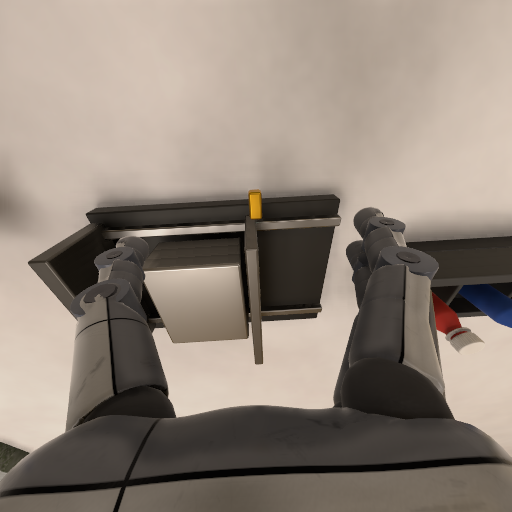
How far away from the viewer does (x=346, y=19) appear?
0.14 meters

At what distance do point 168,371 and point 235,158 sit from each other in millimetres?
417

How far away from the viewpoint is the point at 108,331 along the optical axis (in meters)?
0.06

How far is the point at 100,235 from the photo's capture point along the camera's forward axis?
186mm

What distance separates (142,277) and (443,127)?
27.3 cm

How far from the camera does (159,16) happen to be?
131mm

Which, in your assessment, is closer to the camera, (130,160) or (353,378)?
(353,378)

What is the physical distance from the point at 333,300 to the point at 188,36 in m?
0.32

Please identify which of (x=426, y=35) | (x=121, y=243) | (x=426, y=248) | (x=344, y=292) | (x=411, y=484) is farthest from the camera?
(x=344, y=292)

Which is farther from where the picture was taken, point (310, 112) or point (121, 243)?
point (310, 112)

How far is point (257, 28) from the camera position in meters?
0.14

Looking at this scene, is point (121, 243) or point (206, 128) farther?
point (206, 128)

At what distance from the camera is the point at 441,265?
199 mm

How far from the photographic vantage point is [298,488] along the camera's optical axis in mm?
22

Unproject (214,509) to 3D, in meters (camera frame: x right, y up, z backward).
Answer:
(-0.004, -0.027, -0.021)

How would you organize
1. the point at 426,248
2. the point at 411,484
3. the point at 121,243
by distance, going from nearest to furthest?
the point at 411,484 < the point at 121,243 < the point at 426,248

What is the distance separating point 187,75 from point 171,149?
55 mm

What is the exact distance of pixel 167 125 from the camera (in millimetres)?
165

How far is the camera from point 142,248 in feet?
0.39

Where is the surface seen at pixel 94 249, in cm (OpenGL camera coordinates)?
(-14.9, 0.6, -17.8)

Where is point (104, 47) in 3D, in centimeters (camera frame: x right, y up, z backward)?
(-10.9, 14.9, -13.8)

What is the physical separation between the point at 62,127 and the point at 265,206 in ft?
0.61
